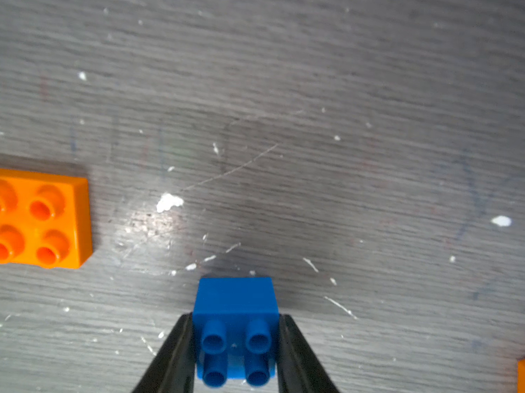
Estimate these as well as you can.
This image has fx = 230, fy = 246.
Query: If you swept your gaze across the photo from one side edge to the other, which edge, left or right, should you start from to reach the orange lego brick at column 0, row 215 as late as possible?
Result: Right.
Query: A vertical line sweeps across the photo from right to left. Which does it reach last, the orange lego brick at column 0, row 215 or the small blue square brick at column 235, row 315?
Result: The orange lego brick.
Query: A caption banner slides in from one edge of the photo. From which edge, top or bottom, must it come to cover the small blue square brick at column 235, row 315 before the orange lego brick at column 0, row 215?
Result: Bottom.
